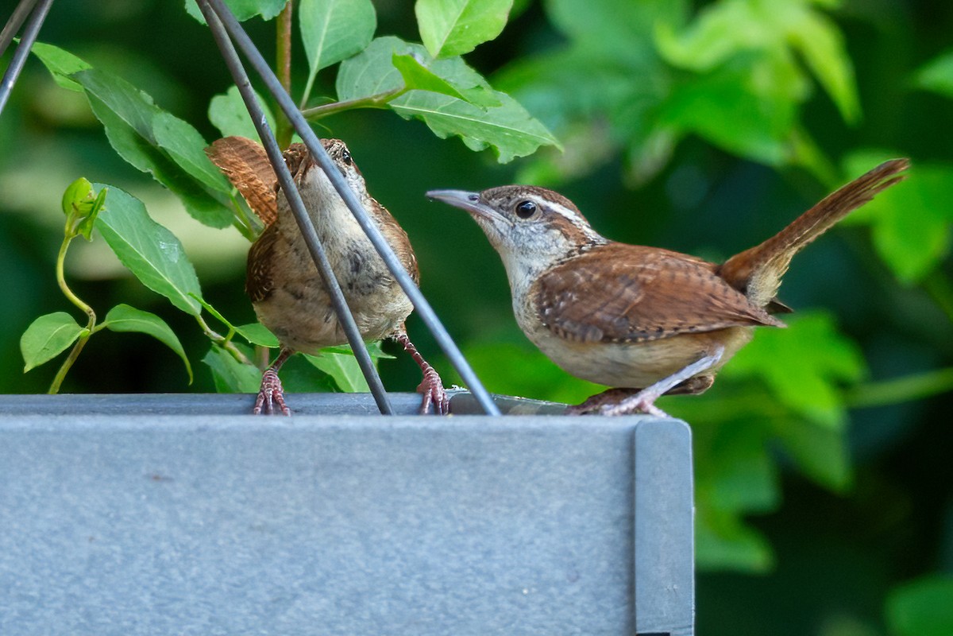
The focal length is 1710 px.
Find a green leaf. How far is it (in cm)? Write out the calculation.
Location: (440, 106)
Edges: (345, 60), (557, 144)
Span in the image = sqrt((557 - 345)^2 + (144 - 60)^2) = 228 px
True span: about 6.0 cm
Distance = focal length * true span / span in the image = 1710 * 6.0 / 228 = 45.0 cm
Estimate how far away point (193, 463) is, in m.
0.34
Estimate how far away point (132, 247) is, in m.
0.44
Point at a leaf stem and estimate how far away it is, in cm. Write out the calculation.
Location: (79, 304)
Edges: (58, 392), (70, 228)
Span in the image = sqrt((70 - 58)^2 + (392 - 228)^2) = 164 px
True span: about 4.3 cm
Distance = focal length * true span / span in the image = 1710 * 4.3 / 164 = 44.8 cm
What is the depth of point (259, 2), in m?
0.43
